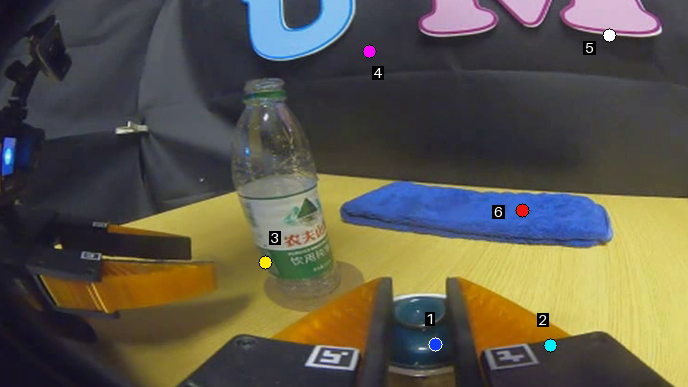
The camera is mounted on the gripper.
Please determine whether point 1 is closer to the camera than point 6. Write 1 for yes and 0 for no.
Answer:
1
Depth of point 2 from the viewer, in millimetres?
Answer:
60 millimeters.
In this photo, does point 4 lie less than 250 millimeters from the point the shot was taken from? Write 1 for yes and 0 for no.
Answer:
0
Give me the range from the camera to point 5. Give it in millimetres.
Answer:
222 millimeters.
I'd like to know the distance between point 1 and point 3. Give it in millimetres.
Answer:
168 millimeters.
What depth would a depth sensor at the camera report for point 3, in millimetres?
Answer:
237 millimeters.
